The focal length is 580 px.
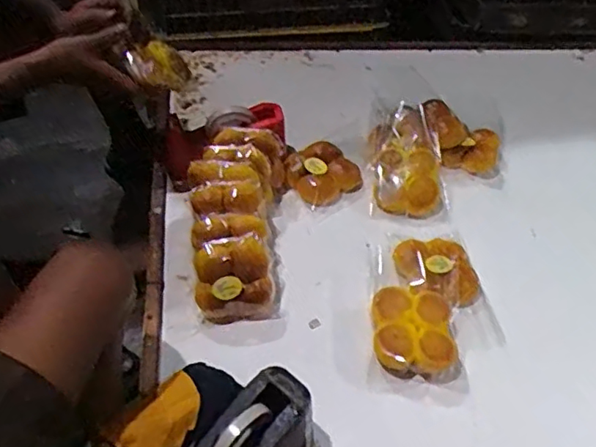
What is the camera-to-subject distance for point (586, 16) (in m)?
1.325

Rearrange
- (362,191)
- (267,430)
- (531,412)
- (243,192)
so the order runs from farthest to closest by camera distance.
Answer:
(362,191) > (243,192) > (531,412) > (267,430)

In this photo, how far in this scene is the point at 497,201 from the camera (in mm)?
990

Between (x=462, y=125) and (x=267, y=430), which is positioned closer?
(x=267, y=430)

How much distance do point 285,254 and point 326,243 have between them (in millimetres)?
68

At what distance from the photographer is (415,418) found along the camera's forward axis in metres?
0.723

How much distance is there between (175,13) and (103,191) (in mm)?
448

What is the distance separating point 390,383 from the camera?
2.437ft

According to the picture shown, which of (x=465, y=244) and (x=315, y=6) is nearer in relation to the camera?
(x=465, y=244)

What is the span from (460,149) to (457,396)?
45.3 cm

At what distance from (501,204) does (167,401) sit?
0.638 meters

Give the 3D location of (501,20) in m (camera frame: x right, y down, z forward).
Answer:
(0.437, -0.437, 1.259)

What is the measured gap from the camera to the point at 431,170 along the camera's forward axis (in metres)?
0.934

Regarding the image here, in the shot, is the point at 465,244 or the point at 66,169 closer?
the point at 465,244

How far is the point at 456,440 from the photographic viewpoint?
71.1 cm

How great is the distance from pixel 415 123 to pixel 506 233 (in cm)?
23.7

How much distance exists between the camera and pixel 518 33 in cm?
130.4

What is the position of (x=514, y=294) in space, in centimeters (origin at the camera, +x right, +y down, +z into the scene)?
(31.9, 10.5, 85.9)

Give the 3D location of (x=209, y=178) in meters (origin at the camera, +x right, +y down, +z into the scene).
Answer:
(-0.132, -0.067, 0.857)

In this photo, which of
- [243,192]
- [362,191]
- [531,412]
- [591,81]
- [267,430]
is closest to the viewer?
[267,430]

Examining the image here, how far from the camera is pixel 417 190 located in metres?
0.931

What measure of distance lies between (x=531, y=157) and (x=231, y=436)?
76.7cm

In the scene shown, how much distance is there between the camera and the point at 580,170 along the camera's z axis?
41.35 inches
